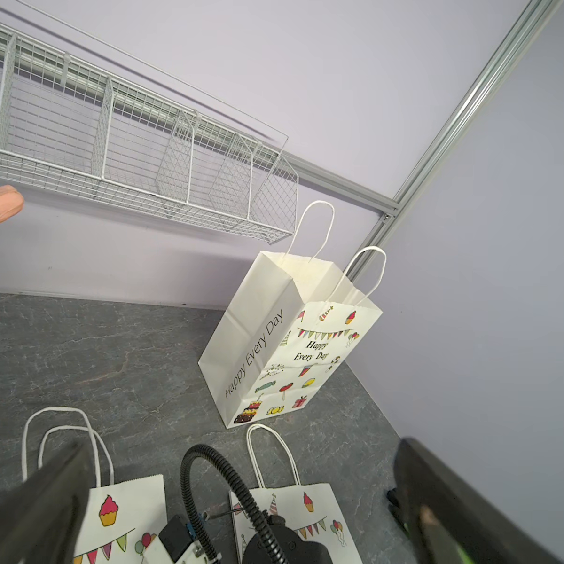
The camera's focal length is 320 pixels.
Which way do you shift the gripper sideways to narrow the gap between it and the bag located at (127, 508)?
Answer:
Left
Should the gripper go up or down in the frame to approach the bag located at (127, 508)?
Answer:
Down
